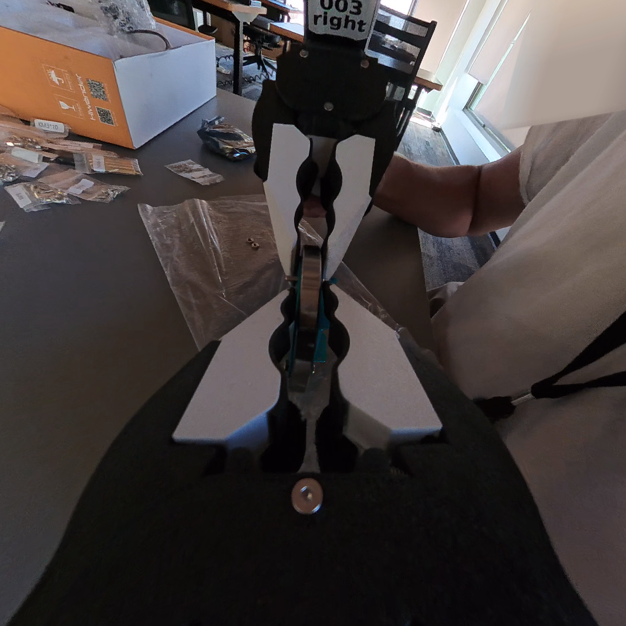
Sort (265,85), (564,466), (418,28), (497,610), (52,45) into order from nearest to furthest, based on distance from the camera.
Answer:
(497,610)
(564,466)
(265,85)
(52,45)
(418,28)

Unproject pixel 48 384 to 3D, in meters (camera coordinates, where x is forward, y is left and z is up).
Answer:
(0.157, 0.158, -0.043)

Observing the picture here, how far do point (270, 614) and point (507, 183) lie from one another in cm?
41.5

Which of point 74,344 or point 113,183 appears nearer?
point 74,344

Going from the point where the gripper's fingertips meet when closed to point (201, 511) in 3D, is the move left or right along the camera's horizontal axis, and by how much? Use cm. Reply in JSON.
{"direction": "left", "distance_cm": 2.0}

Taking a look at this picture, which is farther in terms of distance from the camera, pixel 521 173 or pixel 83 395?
pixel 521 173

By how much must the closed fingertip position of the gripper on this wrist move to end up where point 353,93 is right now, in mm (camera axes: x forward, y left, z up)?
(16, -26, 127)

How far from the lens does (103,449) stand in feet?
0.475

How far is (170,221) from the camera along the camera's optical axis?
0.271 meters

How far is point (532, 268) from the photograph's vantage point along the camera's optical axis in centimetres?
18.2

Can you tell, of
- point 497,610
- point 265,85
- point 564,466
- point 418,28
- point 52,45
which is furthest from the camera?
point 418,28

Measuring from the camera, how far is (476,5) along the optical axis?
403.8cm

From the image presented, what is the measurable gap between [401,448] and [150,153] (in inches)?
17.35

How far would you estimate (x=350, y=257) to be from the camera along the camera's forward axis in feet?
1.020

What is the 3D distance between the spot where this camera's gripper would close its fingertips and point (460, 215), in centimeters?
31.0

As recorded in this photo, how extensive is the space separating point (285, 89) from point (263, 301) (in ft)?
0.496

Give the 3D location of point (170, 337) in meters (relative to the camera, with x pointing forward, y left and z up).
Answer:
(0.194, 0.106, -0.018)

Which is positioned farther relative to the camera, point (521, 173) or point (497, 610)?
point (521, 173)

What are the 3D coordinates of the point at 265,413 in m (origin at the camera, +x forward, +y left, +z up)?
(0.069, 0.013, -0.026)

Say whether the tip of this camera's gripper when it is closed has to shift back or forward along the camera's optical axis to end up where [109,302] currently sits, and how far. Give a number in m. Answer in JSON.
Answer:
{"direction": "forward", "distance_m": 0.047}

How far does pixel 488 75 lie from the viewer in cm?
339.9

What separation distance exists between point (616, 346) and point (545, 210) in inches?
4.23

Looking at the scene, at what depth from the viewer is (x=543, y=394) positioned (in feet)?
0.545

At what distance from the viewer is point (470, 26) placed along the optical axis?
13.741 ft

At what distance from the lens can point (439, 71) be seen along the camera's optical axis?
4590 mm

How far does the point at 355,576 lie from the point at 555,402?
0.190 metres

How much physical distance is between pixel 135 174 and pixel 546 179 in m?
0.425
